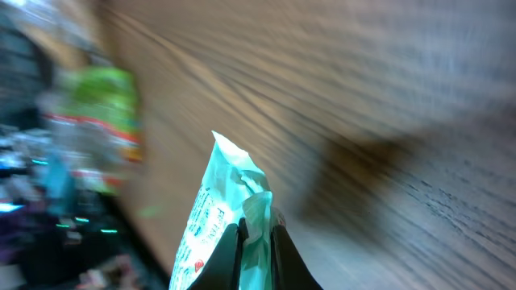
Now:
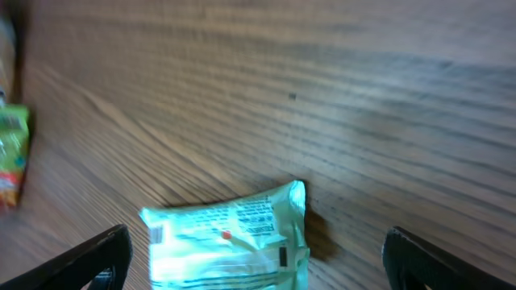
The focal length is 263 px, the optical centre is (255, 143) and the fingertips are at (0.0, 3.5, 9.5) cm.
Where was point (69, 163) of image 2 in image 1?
[169, 126]
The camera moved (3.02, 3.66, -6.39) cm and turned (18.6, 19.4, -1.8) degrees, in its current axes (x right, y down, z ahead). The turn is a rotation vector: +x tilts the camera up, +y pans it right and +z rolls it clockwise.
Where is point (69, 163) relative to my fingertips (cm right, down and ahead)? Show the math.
Same point in image 1: (169, 126)
Lens distortion: small
With the camera's turn undone = (169, 126) rotated by (-18.6, -19.4, 1.8) degrees = (46, 214)
Shift in y = 214 - 163 = 51 px
Pixels from centre = 214 - 143 = 71 px
Depth = (focal length × move down - pixels from centre × move ahead) / shift = (263 × 3.66 - 71 × (-6.39)) / 51 = (962.58 - (-453.69)) / 51 = 1416.27 / 51 = 27.8 cm
Right of the camera ≈ -19.9 cm
Down from the camera ≈ 2.1 cm
From the fingertips = (right, down, depth) - fingertips = (-19.9, 2.1, 27.8) - (0.0, 3.5, 9.5) = (-19.9, -1.4, 18.3) cm
Between the fingers? no
